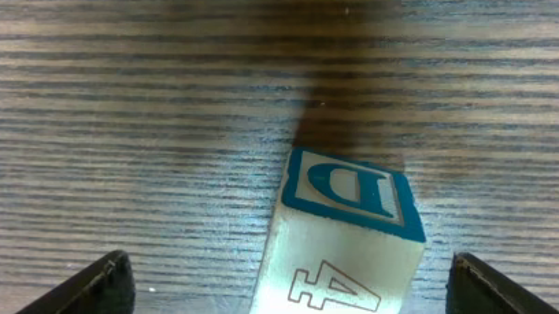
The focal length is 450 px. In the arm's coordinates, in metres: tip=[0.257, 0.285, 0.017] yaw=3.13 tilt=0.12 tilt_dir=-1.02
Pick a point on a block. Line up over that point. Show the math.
Block: pixel (344, 246)
Where the gripper would land: (286, 277)
Gap right in the image ≈ 0.011 m
Gap up in the image ≈ 0.011 m
Image right, in the arm's axes = (cos(yaw), sin(yaw)) = (cos(3.13), sin(3.13)) = (-1.000, 0.012)
Image up, in the arm's axes = (-sin(yaw), cos(yaw)) = (-0.012, -1.000)
Move = gap right × image right + gap up × image up = 0.011 × (-1.000, 0.012) + 0.011 × (-0.012, -1.000) = (-0.011, -0.011) m
Target = tip + move = (0.257, 0.285) + (-0.011, -0.011) = (0.246, 0.274) m
Distance to move = √((-0.011)² + (-0.011)²) = 0.016 m
Lined up before the move (within 0.02 m)? 0.016 < 0.02, so yes
